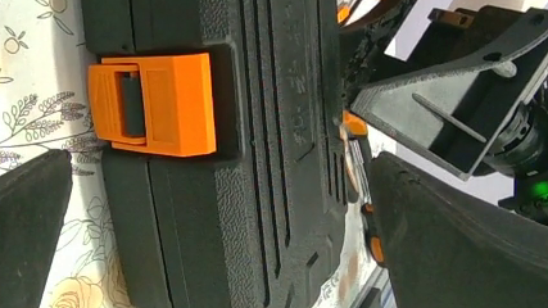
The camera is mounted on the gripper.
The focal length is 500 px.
- To place the orange latch located at 152,103 at the horizontal centre of the image, should we move it left or right?
- right
- Is the orange latch located at 152,103 too wide for fingers limited to a 2 centimeters opening? Reply YES or NO.
- YES
